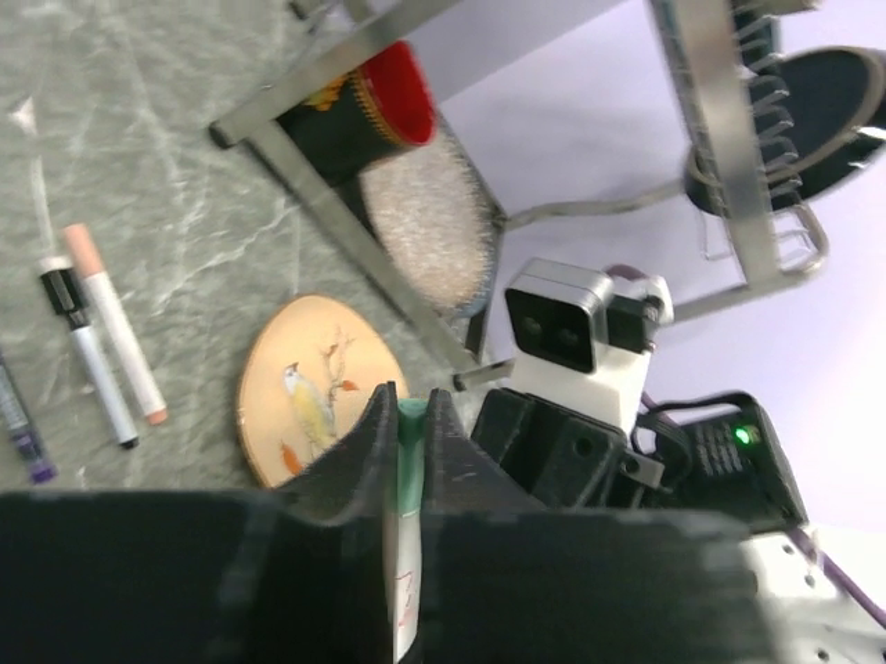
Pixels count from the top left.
the depth move for the bird at pixel 314,415 to reach the purple pen at pixel 25,439, relative to the camera, is closer
Best lateral move for the gripper to clear the bird at pixel 314,415: right.
The purple pen at pixel 25,439, as compared with the bird at pixel 314,415, is found further to the left in the image.
Compared with the white pen at pixel 85,252, the jaws are further to the right in the image.
The answer for where the bird at pixel 314,415 is vertically in the image relative to the white pen at pixel 85,252 is down.
